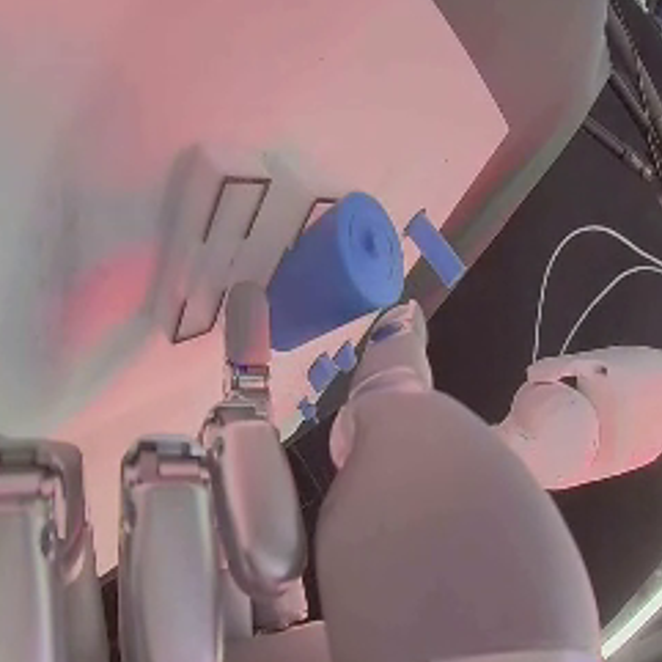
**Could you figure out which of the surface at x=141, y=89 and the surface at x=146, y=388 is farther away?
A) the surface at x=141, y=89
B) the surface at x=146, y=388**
B) the surface at x=146, y=388

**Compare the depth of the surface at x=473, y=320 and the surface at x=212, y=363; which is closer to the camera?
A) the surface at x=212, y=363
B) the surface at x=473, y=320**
A) the surface at x=212, y=363

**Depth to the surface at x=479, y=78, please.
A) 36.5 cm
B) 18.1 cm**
B) 18.1 cm

